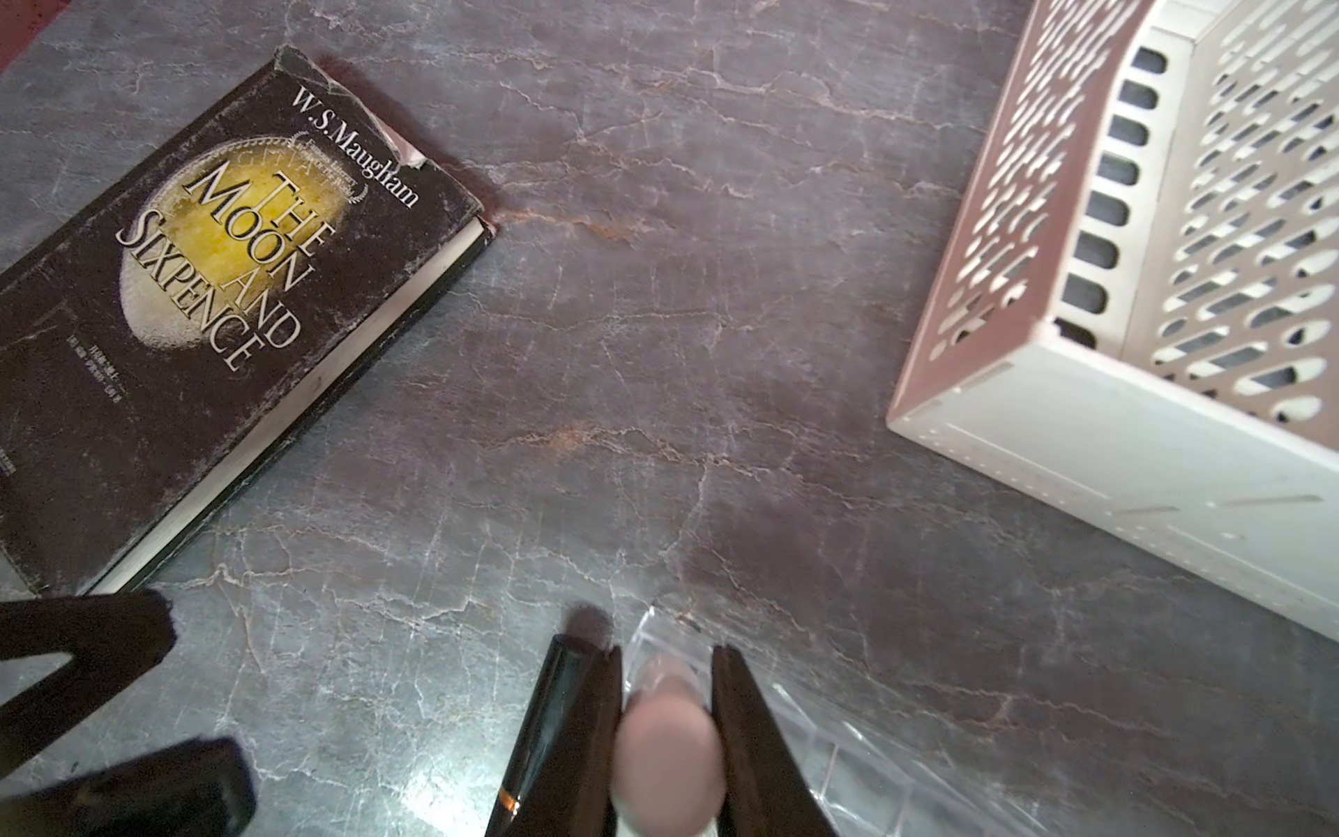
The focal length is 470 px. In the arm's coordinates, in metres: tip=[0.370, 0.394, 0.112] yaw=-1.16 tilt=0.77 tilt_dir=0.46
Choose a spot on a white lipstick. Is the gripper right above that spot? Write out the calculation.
White lipstick: at (670, 754)
Where the gripper would land: (663, 677)
Error right in the picture: about 0.001 m
Error up in the picture: about -0.005 m
Picture right, in the arm's axes = (cos(yaw), sin(yaw)) = (cos(-1.16), sin(-1.16)) = (0.399, -0.917)
Picture up, in the arm's axes = (-sin(yaw), cos(yaw)) = (0.917, 0.399)
Move = error right * picture right + error up * picture up = 0.001 * (0.399, -0.917) + (-0.005) * (0.917, 0.399) = (-0.004, -0.003) m
New position = tip + move = (0.370, 0.394) + (-0.004, -0.003) = (0.366, 0.391) m
Length of the move = sqrt((-0.004)^2 + (-0.003)^2) = 0.005 m
Lined up (within 0.02 m)? 0.005 < 0.02, so yes
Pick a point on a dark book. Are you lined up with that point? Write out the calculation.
Dark book: at (217, 304)
Where the gripper would land: (663, 677)
Error right in the picture: about -0.200 m
Error up in the picture: about 0.120 m
Picture right, in the arm's axes = (cos(yaw), sin(yaw)) = (cos(-1.16), sin(-1.16)) = (0.399, -0.917)
Picture up, in the arm's axes = (-sin(yaw), cos(yaw)) = (0.917, 0.399)
Move = error right * picture right + error up * picture up = -0.200 * (0.399, -0.917) + 0.120 * (0.917, 0.399) = (0.030, 0.231) m
New position = tip + move = (0.370, 0.394) + (0.030, 0.231) = (0.400, 0.625) m
Length of the move = sqrt(0.030^2 + 0.231^2) = 0.233 m
Lined up (within 0.02 m)? 0.233 >= 0.02, so no
